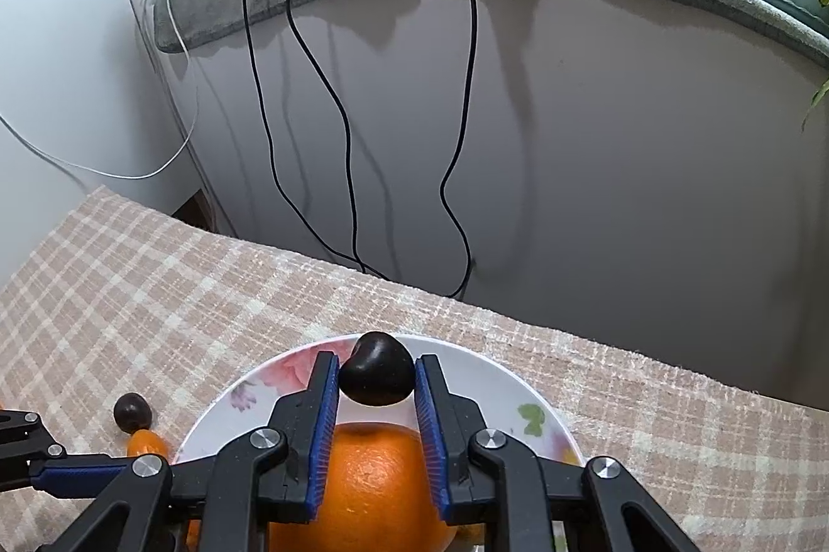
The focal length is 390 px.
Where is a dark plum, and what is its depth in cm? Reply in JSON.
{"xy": [378, 378], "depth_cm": 11.3}
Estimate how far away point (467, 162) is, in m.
0.351
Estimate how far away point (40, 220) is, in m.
0.353
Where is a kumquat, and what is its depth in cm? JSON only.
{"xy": [147, 443], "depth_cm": 16.5}
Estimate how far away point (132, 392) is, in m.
0.206
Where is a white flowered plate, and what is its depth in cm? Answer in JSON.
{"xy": [496, 380], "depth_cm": 15.3}
